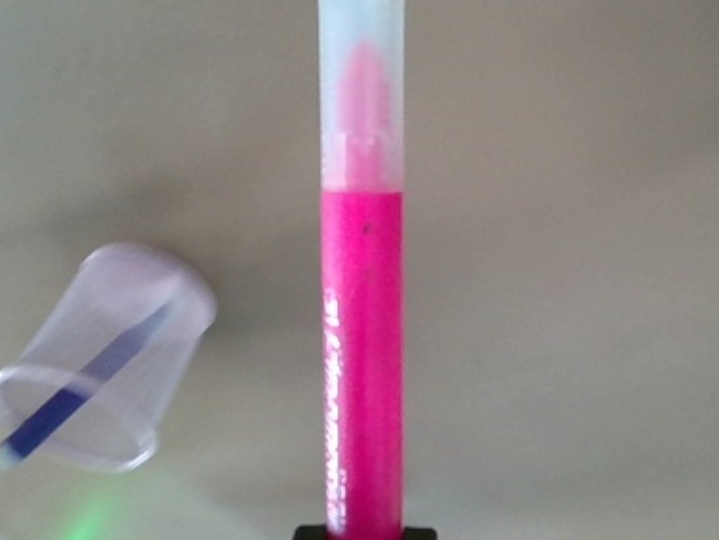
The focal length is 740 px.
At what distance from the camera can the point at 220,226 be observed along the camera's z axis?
0.411m

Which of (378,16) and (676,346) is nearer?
(378,16)

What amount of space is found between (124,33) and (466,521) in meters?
0.437

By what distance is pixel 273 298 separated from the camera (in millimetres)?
444

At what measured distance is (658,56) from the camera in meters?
0.284

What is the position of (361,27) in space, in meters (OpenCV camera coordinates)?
(0.001, -0.042, 0.131)

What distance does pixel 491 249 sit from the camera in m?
0.375

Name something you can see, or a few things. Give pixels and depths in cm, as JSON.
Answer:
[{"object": "dark purple pen", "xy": [98, 376], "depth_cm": 37.5}]

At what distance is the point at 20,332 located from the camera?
53.5cm

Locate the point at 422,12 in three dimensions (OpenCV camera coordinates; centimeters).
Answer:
(2.6, -10.2, 29.7)

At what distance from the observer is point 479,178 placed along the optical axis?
0.346m

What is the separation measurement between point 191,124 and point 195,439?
305mm

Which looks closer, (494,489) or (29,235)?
(29,235)

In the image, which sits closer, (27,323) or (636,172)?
(636,172)

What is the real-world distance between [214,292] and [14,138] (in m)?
0.134

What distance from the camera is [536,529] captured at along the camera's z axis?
565 mm

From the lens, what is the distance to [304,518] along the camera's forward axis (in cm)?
64.4
